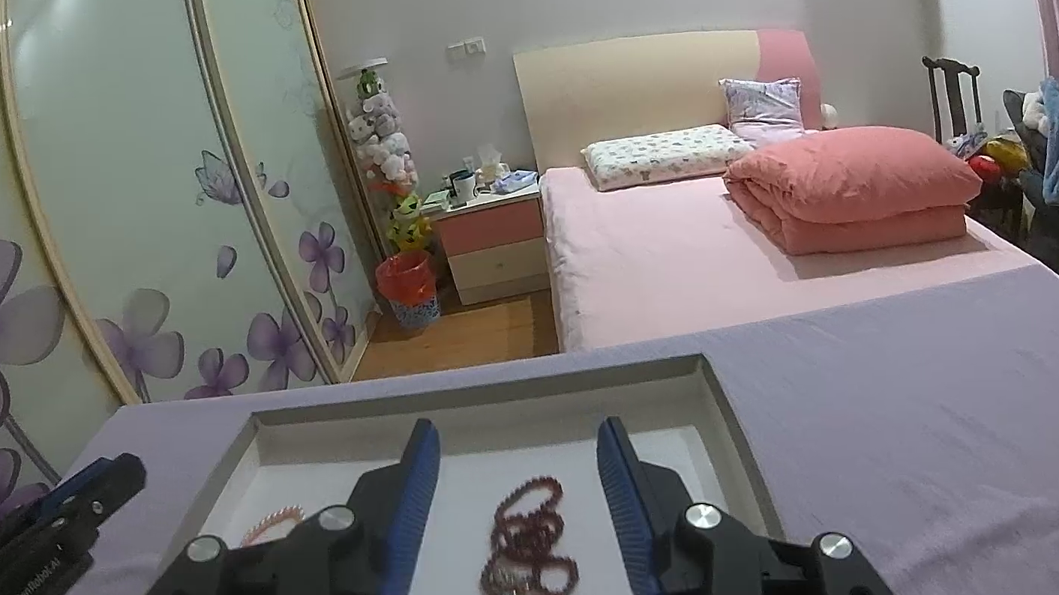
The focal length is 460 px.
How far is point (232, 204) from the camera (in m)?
1.209
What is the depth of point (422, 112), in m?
1.942
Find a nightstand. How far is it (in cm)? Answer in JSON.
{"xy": [492, 240], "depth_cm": 188.8}
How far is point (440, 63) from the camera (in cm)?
183.3
